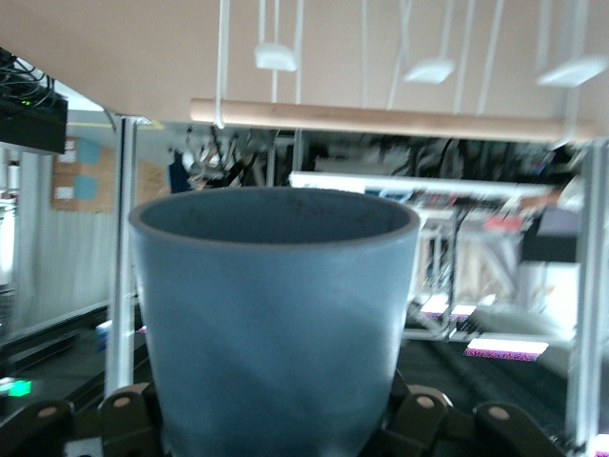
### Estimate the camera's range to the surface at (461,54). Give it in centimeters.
48.5

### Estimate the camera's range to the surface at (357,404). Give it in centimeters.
13.0

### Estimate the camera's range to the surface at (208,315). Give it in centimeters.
11.0

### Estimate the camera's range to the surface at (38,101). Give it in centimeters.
72.3

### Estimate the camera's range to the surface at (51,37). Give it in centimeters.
49.9

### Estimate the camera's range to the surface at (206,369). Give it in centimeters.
11.8

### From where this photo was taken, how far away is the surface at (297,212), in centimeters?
18.4

